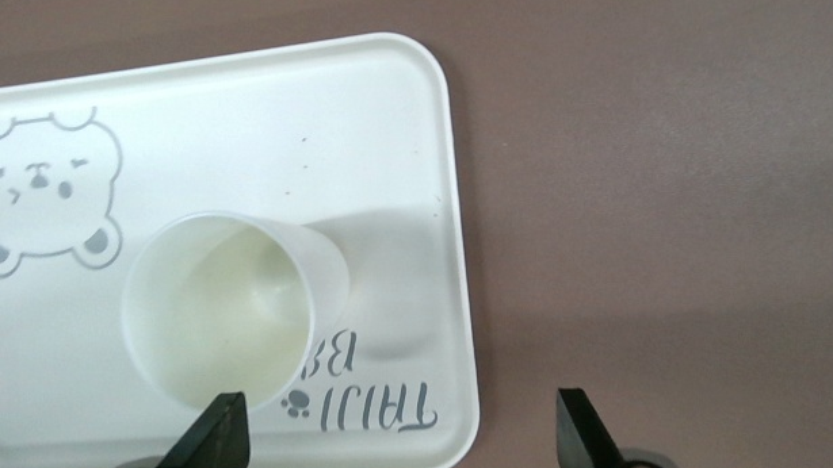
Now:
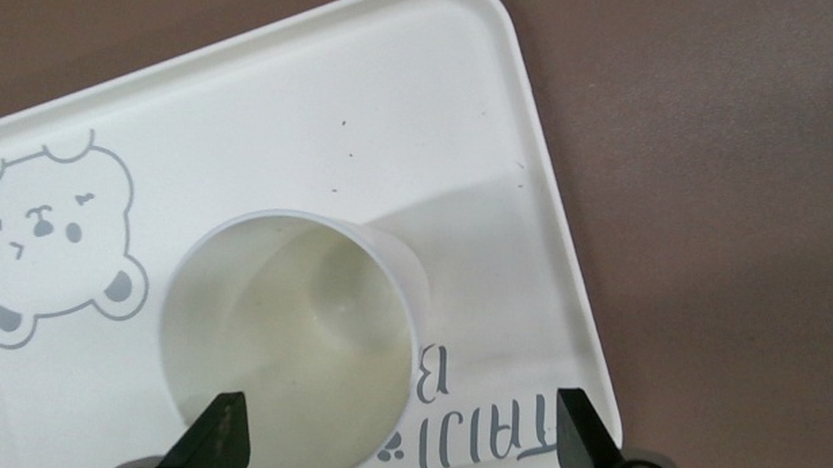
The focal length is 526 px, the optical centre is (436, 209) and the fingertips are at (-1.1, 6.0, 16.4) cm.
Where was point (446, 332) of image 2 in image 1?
[357, 322]
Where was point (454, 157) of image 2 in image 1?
[387, 183]
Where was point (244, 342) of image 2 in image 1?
[192, 305]
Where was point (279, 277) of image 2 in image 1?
[230, 257]
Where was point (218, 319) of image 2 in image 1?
[174, 285]
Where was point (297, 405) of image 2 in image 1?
[225, 358]
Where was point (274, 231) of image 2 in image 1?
[228, 222]
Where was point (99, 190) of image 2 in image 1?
[93, 158]
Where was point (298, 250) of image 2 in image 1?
[249, 238]
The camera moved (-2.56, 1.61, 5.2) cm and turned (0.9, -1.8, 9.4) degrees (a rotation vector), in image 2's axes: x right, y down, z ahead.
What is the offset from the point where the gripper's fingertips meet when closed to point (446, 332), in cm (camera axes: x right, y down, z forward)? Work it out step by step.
In image 1: (357, 322)
Lens distortion: small
With the camera's turn undone = (357, 322) rotated by (-0.9, 1.8, -9.4) degrees = (394, 340)
Shift in x = 394 − 446 = -52 px
Pixels from centre = 394 − 436 = -42 px
Depth = (focal length × move right − pixels from centre × move ahead) / shift = (526 × (-2.56) − (-42) × 5.2) / (-52) = (-1346.56 − (-218.4)) / (-52) = -1128.16 / (-52) = 21.7 cm
Right of the camera = (x − centre x) × depth / focal length = (446 − 436) × 21.7 / 526 = 0.4 cm
Down from the camera = (y − centre y) × depth / focal length = (332 − 209) × 21.7 / 526 = 5.1 cm
From the fingertips = (right, down, depth) − fingertips = (0.4, 5.1, 21.7) − (-1.1, 6.0, 16.4) = (1.5, -0.9, 5.3) cm
Between the fingers? no
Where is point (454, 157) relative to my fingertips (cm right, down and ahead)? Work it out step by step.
In image 1: (387, 183)
Lens distortion: small
With the camera's turn undone = (387, 183) rotated by (-0.9, 1.8, -9.4) degrees = (401, 198)
Shift in x = 401 − 454 = -53 px
Pixels from centre = 401 − 436 = -35 px
Depth = (focal length × move right − pixels from centre × move ahead) / shift = (526 × (-2.56) − (-35) × 5.2) / (-53) = (-1346.56 − (-182)) / (-53) = -1164.56 / (-53) = 22.0 cm
Right of the camera = (x − centre x) × depth / focal length = (454 − 436) × 22.0 / 526 = 0.8 cm
Down from the camera = (y − centre y) × depth / focal length = (157 − 209) × 22.0 / 526 = -2.2 cm
From the fingertips = (right, down, depth) − fingertips = (0.8, -2.2, 22.0) − (-1.1, 6.0, 16.4) = (1.9, -8.2, 5.6) cm
Between the fingers? no
